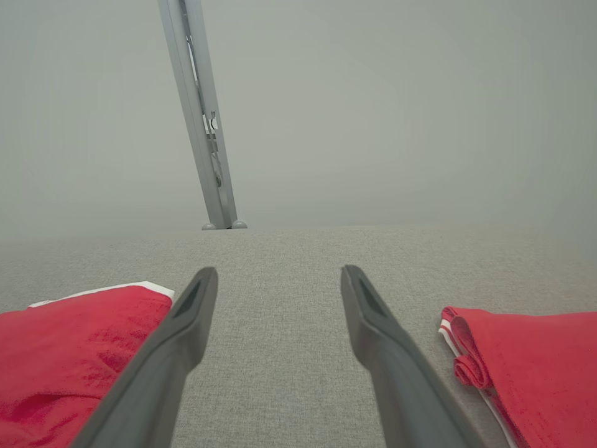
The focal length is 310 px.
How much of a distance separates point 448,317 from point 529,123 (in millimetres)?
567

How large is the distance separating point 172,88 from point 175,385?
0.691m

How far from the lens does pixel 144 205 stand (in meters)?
0.759

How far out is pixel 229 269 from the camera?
1.175 feet

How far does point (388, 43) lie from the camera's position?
1.927 ft

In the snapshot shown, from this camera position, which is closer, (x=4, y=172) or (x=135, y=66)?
(x=135, y=66)

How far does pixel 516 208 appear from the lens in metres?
0.715

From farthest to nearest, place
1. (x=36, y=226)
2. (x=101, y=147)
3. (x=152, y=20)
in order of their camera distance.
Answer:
(x=36, y=226), (x=101, y=147), (x=152, y=20)

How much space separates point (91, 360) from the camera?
0.590ft

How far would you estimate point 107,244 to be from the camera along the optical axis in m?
0.444

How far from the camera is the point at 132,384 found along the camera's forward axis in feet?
0.187

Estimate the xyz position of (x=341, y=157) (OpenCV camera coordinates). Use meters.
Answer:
(0.092, -0.143, 0.690)

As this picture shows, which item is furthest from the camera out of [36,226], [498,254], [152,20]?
[36,226]

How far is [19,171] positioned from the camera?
0.728m

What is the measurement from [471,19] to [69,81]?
2.577 feet

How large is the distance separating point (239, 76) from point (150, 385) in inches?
26.08

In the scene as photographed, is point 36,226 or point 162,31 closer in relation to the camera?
point 162,31

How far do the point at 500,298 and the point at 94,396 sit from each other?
0.344 metres

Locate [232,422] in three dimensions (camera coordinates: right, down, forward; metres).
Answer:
(-0.045, 0.135, 0.195)

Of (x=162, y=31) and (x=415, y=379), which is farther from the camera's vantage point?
(x=162, y=31)

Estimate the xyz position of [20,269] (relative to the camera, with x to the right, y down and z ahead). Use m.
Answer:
(-0.386, 0.062, 0.386)

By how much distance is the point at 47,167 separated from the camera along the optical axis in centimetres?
72.0

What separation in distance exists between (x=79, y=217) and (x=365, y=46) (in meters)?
0.795
